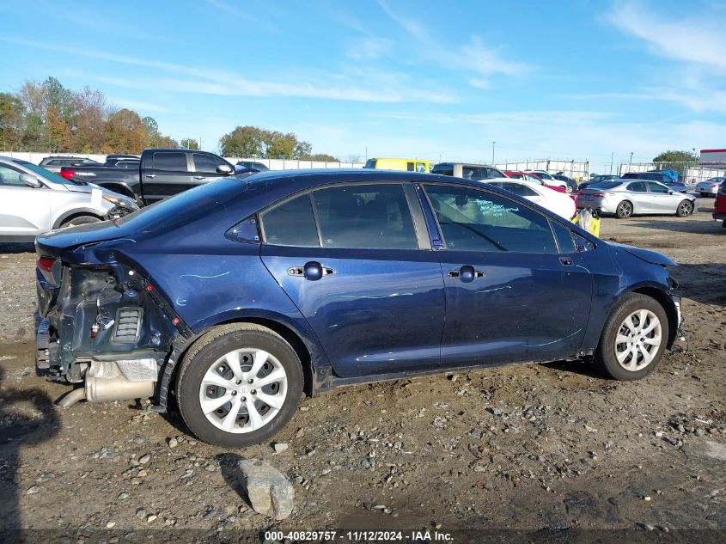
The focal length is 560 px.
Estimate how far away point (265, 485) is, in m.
2.793
